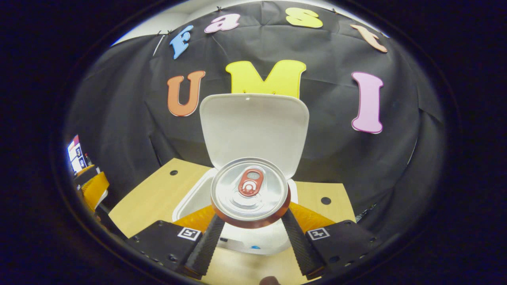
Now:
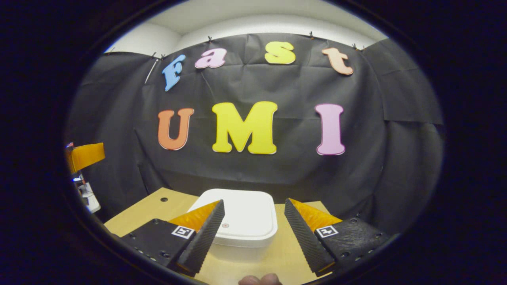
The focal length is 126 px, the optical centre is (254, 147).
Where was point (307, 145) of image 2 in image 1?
[341, 116]
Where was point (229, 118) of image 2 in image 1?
[247, 77]
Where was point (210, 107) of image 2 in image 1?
[223, 67]
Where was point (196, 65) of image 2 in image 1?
[206, 30]
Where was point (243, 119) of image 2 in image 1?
[263, 78]
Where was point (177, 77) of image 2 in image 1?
[186, 44]
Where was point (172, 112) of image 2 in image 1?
[181, 77]
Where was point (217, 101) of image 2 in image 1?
[231, 61]
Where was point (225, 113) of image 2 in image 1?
[241, 72]
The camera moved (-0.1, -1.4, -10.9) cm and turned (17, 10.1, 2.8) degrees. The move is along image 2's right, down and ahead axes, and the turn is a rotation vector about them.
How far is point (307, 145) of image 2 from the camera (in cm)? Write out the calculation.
Same point in image 1: (341, 116)
Lens distortion: too large to triangulate
Depth by eye ≈ 58.4 cm
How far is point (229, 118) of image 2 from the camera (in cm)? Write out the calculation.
Same point in image 1: (247, 77)
Lens distortion: too large to triangulate
Depth by eye ≈ 63.3 cm
